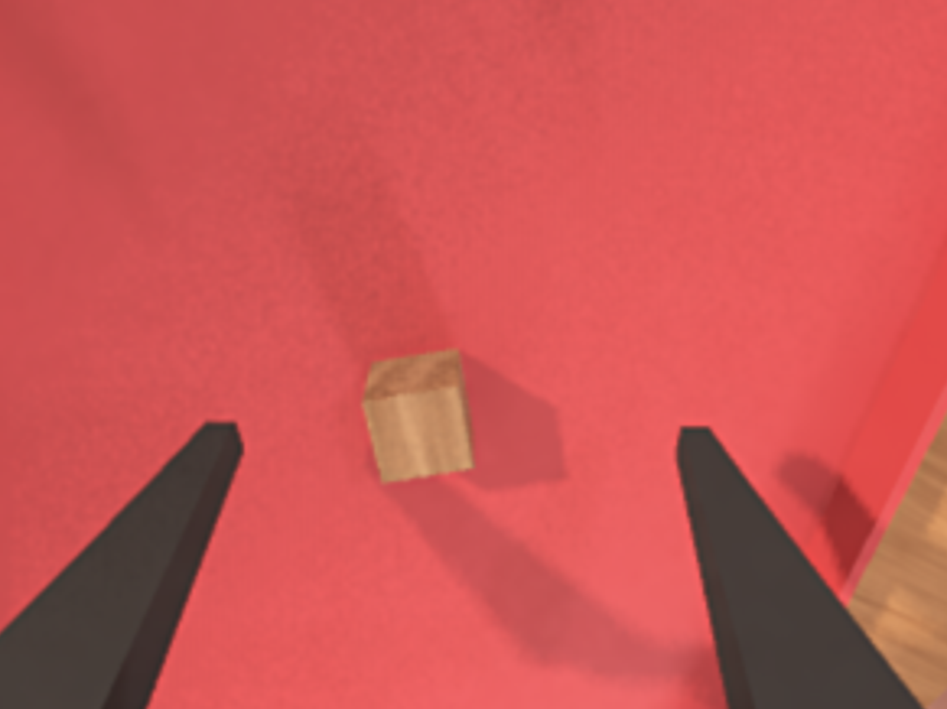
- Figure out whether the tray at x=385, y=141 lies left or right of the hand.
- Left, as far as I can tell.
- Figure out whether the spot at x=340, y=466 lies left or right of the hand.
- Left, as far as I can tell.
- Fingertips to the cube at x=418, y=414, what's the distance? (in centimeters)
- Around 1.0 centimeters, I'd say.
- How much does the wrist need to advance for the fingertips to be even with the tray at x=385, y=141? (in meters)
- 0.037 meters or so.
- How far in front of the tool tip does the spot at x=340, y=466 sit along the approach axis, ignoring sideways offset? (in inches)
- 0.6 inches forward.
